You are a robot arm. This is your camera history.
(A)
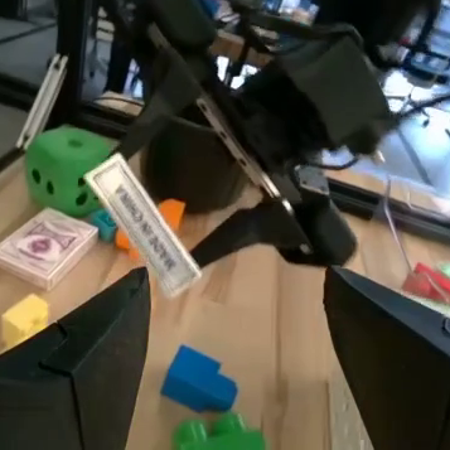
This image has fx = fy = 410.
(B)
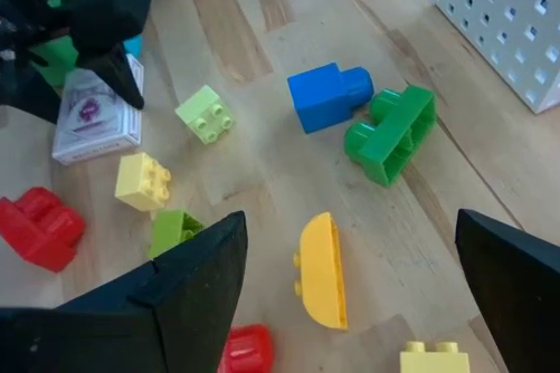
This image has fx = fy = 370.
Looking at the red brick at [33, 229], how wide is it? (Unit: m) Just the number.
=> 0.061
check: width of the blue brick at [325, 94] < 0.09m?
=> yes
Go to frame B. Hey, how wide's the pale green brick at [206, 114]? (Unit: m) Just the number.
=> 0.032
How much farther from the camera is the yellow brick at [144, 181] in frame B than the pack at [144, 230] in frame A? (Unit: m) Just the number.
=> 0.075
